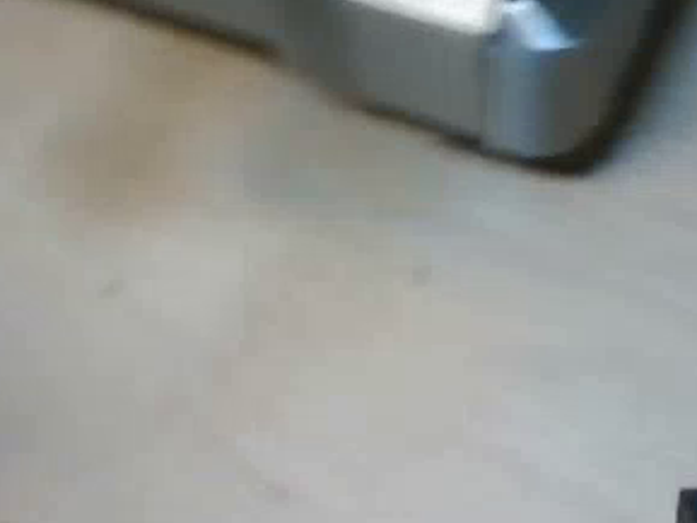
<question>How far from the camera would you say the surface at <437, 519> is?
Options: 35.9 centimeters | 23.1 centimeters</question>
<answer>35.9 centimeters</answer>
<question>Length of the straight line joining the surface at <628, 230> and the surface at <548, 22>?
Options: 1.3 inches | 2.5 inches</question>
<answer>2.5 inches</answer>
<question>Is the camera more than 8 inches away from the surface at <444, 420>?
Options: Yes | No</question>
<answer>Yes</answer>
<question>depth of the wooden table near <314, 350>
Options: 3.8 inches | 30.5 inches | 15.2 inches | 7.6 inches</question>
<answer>15.2 inches</answer>
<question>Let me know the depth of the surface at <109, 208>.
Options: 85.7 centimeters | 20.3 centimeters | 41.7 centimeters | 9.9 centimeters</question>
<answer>41.7 centimeters</answer>
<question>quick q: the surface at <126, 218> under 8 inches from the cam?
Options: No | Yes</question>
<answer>No</answer>
